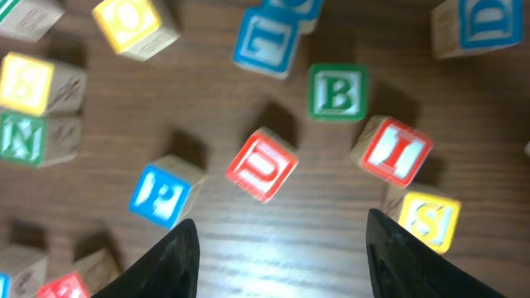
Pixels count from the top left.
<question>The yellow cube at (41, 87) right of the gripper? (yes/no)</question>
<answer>no</answer>
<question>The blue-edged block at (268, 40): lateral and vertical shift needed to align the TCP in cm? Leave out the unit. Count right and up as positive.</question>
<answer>[-0.4, +4.9]</answer>
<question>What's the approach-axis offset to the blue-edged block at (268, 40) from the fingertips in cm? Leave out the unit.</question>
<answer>9.4</answer>
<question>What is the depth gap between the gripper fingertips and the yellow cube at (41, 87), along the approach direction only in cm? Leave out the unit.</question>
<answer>9.5</answer>
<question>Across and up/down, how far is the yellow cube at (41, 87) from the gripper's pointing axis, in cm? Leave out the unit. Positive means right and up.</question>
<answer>[-13.7, +2.3]</answer>
